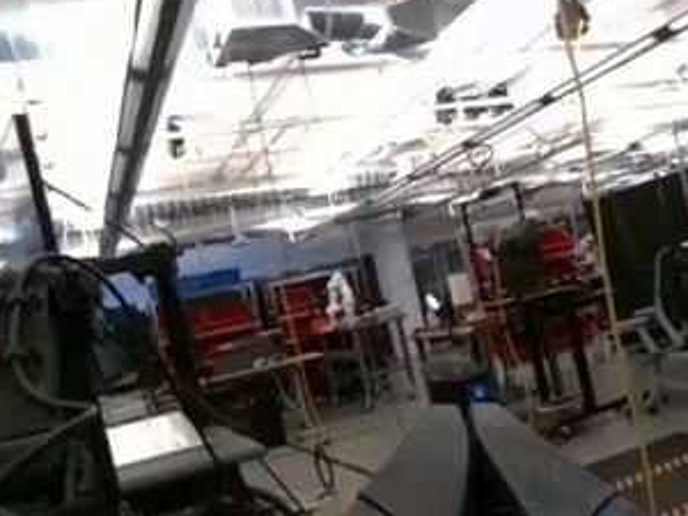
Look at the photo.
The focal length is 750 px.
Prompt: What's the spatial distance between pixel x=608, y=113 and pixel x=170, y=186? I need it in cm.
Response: about 327.5 cm

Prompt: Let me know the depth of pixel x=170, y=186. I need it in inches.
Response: about 218.8 in

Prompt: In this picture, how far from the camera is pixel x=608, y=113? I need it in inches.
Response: about 217.8 in

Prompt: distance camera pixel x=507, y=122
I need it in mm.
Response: about 5649 mm

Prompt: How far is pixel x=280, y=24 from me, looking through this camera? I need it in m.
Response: about 4.016 m

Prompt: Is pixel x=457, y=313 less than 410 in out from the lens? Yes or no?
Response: yes

